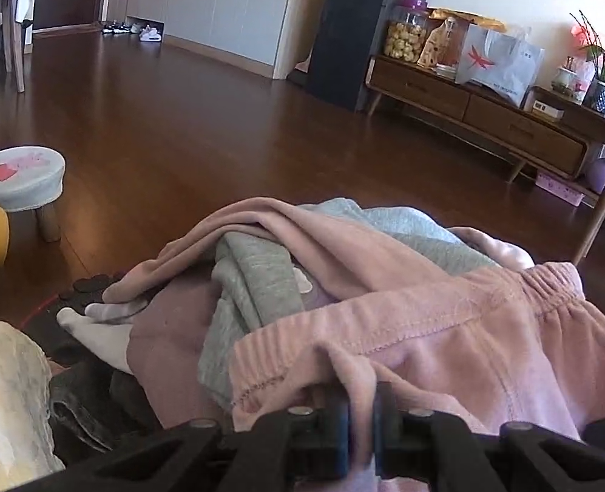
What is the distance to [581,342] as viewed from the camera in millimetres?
213

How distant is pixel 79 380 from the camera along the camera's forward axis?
0.30 meters

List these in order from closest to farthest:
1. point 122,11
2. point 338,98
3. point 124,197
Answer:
point 124,197, point 338,98, point 122,11

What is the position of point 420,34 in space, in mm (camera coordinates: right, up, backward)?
(547, 1058, -2025)

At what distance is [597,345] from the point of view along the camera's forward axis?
0.700ft

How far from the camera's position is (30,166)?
96.8cm

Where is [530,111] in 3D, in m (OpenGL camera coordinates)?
(0.946, 0.596, -1.701)

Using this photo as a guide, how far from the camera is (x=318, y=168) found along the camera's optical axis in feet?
5.54

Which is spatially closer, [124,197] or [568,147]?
[124,197]

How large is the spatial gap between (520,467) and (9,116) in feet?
7.91

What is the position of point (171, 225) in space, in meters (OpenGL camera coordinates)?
(-0.364, 0.060, -1.222)

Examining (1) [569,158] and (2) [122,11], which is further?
(2) [122,11]

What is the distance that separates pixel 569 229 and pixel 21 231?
1.93 meters

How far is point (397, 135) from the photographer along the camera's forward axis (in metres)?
2.17

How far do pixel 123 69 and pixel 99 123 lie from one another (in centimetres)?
110.4

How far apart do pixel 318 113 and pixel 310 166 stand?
0.71 metres

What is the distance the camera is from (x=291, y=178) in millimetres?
1588

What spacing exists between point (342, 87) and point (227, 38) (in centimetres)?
119.2

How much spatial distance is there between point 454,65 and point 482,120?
0.30 meters

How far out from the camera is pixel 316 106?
2.38 m

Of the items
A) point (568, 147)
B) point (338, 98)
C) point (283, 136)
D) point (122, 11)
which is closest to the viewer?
point (568, 147)

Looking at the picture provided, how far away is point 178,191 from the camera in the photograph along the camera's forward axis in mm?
1389

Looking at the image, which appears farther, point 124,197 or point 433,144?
point 433,144
